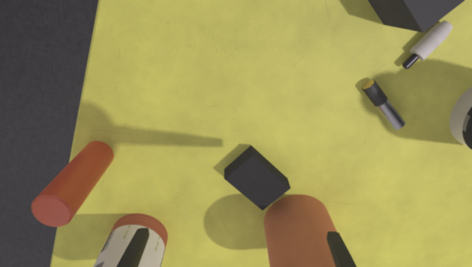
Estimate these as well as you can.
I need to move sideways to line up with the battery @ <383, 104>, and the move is eleven centimetres to the right.
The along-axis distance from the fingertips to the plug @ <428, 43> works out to nine centimetres.
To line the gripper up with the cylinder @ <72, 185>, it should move ten centimetres to the left and one centimetre up.
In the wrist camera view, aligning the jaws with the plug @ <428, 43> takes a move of thirteen centimetres to the right and eight centimetres up.
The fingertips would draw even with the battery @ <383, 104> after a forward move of nine centimetres.
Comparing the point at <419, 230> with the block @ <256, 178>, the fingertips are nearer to the block @ <256, 178>.
